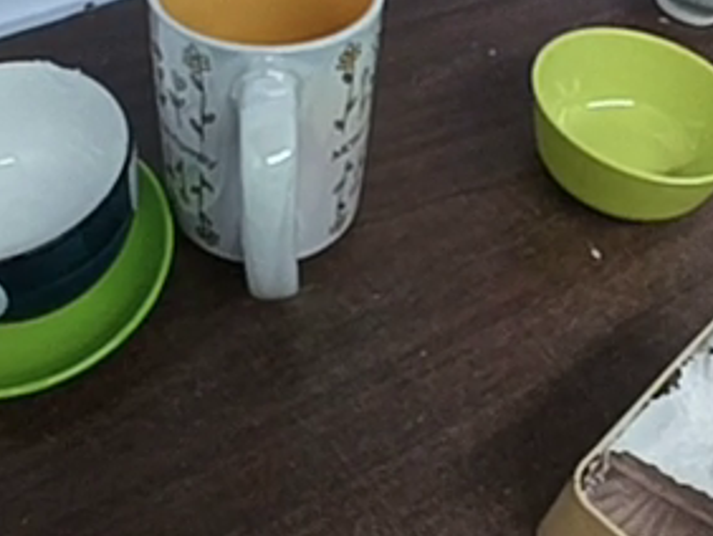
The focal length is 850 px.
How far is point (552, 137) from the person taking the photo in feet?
1.227

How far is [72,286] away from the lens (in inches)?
12.15

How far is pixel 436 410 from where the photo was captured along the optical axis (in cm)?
33.1

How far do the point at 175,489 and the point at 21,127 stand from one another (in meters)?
0.167

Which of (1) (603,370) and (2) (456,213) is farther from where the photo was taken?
(2) (456,213)

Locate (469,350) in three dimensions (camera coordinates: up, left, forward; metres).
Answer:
(-0.034, -0.046, 0.350)

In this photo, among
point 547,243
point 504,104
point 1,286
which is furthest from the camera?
point 504,104

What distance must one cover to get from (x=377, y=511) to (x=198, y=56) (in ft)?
0.567

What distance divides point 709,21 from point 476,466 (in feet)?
1.202

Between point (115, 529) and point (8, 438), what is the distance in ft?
0.186

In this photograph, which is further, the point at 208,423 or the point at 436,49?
the point at 436,49

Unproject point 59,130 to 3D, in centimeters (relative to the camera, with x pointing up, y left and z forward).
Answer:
(5.7, 12.7, 34.4)

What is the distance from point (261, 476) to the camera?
12.10 inches

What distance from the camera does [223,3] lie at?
1.093 ft

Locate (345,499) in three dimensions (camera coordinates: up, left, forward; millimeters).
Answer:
(-85, 4, 304)

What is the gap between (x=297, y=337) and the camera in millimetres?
348

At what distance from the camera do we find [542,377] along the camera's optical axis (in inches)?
13.54

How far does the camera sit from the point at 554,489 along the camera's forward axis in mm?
311

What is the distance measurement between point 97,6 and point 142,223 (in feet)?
0.725

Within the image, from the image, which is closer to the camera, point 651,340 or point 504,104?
point 651,340

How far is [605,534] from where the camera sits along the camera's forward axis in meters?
0.255

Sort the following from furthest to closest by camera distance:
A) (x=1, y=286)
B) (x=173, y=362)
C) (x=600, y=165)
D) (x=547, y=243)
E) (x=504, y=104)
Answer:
(x=504, y=104) > (x=547, y=243) > (x=600, y=165) > (x=173, y=362) > (x=1, y=286)

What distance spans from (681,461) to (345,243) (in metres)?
0.173
